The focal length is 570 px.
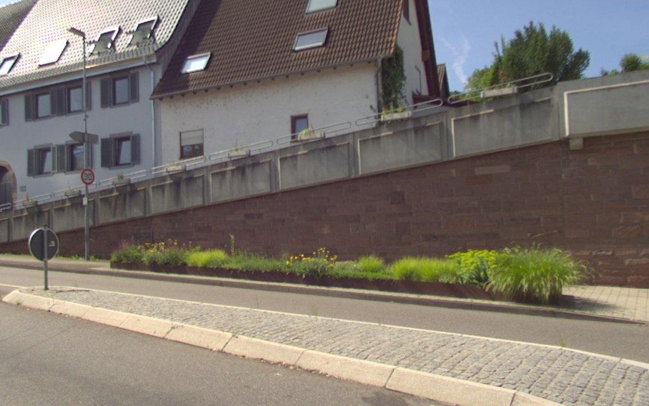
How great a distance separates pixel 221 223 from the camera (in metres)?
17.9

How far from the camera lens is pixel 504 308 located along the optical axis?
10781 mm

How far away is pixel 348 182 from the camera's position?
53.1 ft

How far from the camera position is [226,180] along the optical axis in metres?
17.6

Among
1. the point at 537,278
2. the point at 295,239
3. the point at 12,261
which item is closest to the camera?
the point at 537,278

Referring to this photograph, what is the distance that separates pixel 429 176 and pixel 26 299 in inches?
403

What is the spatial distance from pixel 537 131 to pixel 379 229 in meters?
4.50

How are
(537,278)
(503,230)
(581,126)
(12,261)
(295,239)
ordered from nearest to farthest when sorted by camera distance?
(537,278)
(581,126)
(503,230)
(295,239)
(12,261)

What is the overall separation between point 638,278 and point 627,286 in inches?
10.2

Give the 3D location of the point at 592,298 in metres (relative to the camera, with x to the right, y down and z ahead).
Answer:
(5.15, 1.81, 11.81)

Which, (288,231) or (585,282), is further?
(288,231)

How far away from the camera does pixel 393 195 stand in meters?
15.6

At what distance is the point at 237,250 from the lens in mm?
17603

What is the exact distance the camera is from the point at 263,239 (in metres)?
17.2

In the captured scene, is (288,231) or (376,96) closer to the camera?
(288,231)

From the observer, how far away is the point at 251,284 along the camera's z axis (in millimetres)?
13392

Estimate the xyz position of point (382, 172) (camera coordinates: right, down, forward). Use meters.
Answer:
(1.54, -0.80, 15.78)

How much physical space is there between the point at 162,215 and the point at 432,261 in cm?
1020

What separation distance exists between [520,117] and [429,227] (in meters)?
3.38

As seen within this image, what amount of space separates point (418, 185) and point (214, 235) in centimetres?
672

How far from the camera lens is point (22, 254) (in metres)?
21.6

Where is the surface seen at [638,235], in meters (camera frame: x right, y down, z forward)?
(6.79, 0.69, 13.42)
